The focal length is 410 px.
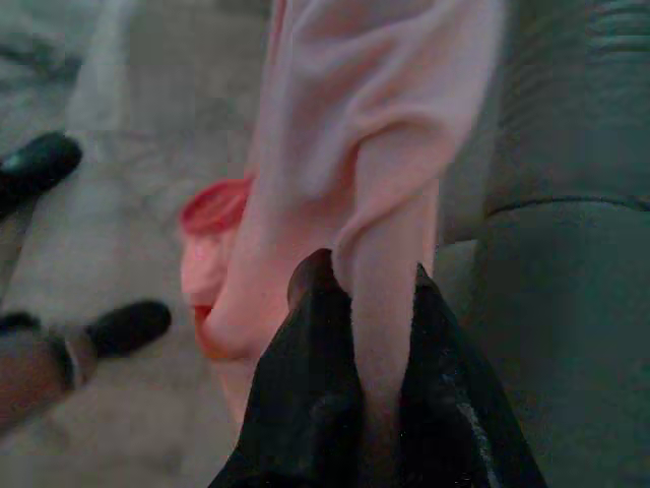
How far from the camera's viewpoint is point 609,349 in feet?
1.057

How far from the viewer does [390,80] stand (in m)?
0.064

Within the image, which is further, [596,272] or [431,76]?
[596,272]

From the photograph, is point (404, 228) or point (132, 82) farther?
point (132, 82)

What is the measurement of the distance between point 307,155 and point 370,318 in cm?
3.8

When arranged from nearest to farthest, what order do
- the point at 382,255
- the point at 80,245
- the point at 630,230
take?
the point at 382,255 < the point at 630,230 < the point at 80,245

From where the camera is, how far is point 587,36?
0.385 m

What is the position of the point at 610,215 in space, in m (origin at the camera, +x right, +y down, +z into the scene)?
(0.237, -0.019, 0.336)

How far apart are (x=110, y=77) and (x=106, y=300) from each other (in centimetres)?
35.9

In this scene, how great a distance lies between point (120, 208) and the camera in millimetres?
645

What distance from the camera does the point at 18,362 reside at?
0.294 metres

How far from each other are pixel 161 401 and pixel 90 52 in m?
0.568

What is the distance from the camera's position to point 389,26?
65 millimetres

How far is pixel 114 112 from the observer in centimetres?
66.0

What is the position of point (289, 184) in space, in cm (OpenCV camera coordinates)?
(-0.7, -1.2, 9.0)

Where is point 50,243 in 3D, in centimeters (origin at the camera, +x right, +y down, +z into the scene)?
(-41.4, 0.8, 61.9)

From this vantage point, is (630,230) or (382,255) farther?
(630,230)

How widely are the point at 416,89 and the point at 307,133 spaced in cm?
2.5

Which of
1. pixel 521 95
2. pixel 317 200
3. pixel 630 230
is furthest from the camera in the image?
pixel 521 95

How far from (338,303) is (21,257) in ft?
2.321

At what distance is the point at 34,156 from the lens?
0.593 m

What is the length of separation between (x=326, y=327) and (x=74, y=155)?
2.280 feet

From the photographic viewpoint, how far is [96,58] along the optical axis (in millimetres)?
665
